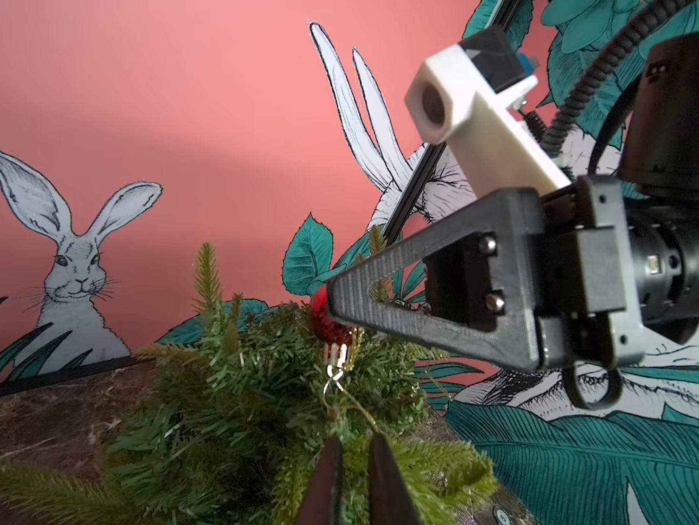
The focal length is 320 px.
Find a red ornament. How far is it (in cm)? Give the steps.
Position in the image: (331, 332)
Endpoints: (312, 295), (340, 344)
Apparent size = √((340 - 312)² + (344 - 295)²) = 56 px
Real size ≈ 2.2 cm
Depth = focal length · real size / apparent size = 320 · 2.2 / 56 = 12.6 cm
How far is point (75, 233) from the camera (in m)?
0.411
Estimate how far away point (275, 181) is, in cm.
58.5
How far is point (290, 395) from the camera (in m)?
0.185
